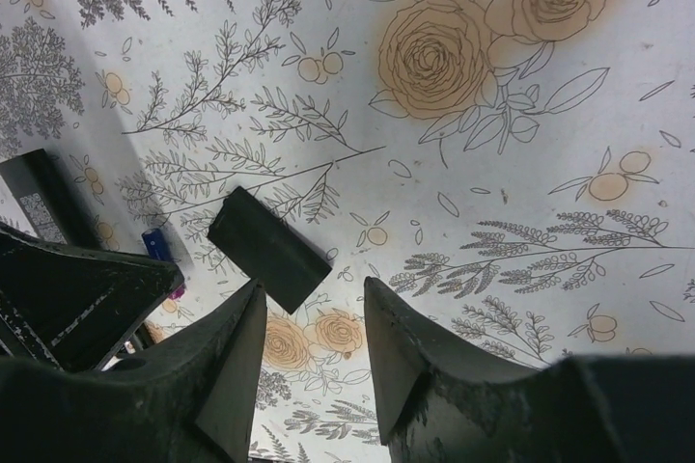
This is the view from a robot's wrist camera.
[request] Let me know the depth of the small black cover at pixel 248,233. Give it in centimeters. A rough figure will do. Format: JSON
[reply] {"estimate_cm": 21}
